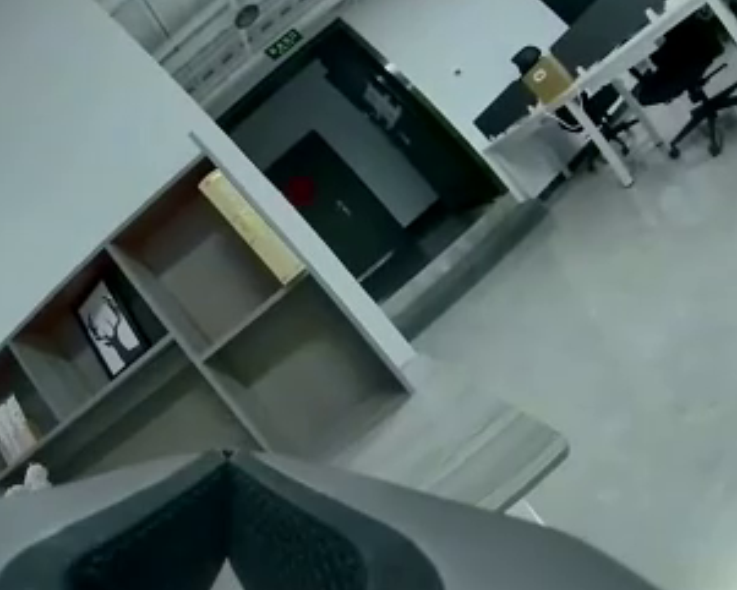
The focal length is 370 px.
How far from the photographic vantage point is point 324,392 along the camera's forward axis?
29.68 inches

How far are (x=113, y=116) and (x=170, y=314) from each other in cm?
50.3

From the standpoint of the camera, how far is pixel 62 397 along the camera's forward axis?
22.06 inches

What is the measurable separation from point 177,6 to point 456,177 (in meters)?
2.952

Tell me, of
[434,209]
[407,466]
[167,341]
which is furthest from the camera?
[434,209]

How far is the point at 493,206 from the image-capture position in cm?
362.8

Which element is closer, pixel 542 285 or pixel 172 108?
pixel 172 108

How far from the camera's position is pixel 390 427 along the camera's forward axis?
593 mm

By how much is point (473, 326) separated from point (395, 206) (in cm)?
182.5

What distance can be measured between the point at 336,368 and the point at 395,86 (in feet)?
11.222

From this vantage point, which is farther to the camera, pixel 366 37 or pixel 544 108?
pixel 366 37

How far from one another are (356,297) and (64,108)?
83.1 centimetres

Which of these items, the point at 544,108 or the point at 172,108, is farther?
the point at 544,108

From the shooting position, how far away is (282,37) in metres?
2.518

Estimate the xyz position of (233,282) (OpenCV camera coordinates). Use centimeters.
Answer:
(-26.6, -2.3, 71.0)

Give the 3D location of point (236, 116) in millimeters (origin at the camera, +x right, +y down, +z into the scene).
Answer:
(-1331, -1960, 3575)

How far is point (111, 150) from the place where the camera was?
0.650 m

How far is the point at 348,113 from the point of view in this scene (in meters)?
3.818

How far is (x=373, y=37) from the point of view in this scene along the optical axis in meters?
3.257

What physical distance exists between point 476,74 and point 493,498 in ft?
12.835

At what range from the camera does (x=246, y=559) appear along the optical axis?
0.304 feet

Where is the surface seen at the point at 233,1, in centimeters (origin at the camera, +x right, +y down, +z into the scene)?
(-77.0, -203.1, 199.7)

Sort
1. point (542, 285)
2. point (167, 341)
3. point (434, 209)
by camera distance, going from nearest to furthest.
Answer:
point (167, 341) → point (542, 285) → point (434, 209)
